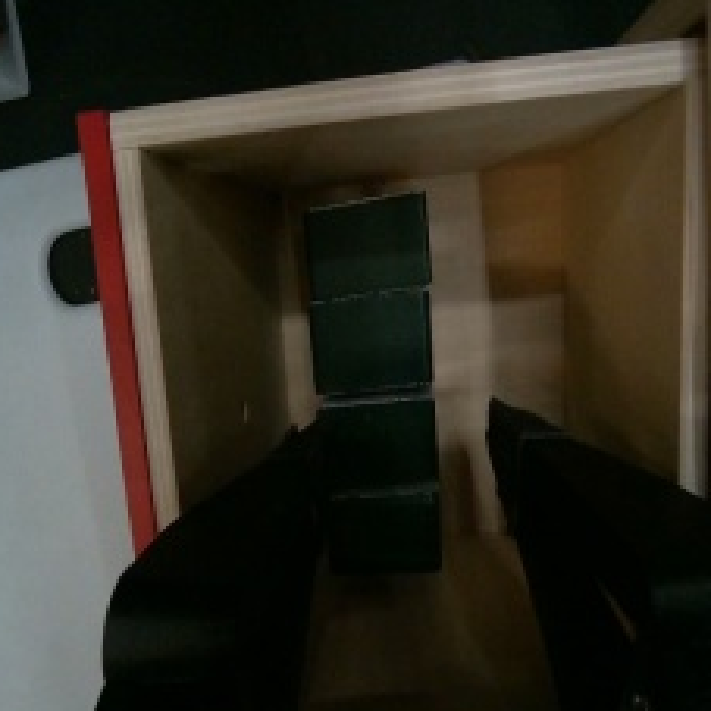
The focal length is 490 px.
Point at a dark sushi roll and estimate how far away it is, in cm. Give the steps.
Location: (377, 321)
Edges: (315, 348), (430, 337)
Size in the image = sqrt((430 - 315)^2 + (348 - 337)^2) = 116 px
True size ≈ 3.1 cm
Depth = focal length * true size / size in the image = 490 * 3.1 / 116 = 13.1 cm
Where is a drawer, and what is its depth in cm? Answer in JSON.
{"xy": [173, 164], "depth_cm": 11.3}
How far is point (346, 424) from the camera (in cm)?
13.6
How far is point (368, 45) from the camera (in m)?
0.185
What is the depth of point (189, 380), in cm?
11.7
